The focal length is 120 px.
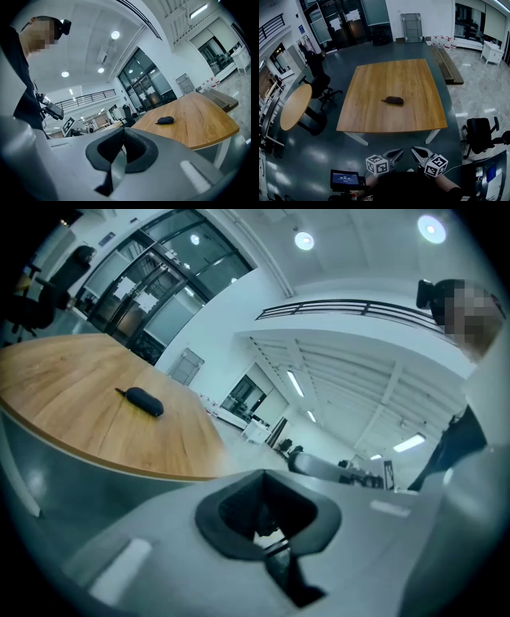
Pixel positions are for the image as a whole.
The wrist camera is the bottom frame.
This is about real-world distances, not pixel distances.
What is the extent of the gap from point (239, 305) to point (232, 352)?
137.2cm

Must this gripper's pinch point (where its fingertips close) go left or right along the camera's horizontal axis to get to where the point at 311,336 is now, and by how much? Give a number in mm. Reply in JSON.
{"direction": "right", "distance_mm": 751}

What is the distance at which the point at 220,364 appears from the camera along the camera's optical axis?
126.89 inches

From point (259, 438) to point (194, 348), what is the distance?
358.8cm

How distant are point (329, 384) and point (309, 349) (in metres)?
0.944

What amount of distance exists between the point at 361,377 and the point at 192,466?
2372 mm

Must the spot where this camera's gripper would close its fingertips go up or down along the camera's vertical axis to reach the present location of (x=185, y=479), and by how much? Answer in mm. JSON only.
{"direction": "down", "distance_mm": 132}

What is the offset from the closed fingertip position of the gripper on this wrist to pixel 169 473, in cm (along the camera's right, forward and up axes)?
(-23.6, 13.1, -10.2)

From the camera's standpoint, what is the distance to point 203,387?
3222 millimetres

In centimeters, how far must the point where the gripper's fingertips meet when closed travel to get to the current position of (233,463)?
45.9

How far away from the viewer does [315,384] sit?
2.879m

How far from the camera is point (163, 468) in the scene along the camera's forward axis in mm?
236

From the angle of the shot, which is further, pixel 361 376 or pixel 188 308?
pixel 188 308

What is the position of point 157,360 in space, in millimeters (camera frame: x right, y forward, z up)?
(-2587, 2330, 1279)

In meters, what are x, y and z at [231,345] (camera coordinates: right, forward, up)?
(-0.835, 3.127, 1.915)

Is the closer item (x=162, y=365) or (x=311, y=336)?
(x=311, y=336)

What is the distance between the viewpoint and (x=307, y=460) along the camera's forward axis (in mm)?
136

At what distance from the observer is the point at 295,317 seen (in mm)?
1760

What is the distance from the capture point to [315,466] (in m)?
0.130

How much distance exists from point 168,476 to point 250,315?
401.7cm

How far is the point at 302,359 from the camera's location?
2.351 m

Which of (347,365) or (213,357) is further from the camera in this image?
(213,357)

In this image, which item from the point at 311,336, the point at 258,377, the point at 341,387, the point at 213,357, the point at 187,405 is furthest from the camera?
the point at 258,377

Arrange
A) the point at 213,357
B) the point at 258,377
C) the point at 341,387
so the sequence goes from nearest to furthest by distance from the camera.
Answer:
the point at 341,387 < the point at 213,357 < the point at 258,377

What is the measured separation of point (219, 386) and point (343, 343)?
3.220m

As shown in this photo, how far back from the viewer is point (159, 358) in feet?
7.700

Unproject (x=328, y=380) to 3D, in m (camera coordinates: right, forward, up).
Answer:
(1.472, 2.400, 0.682)
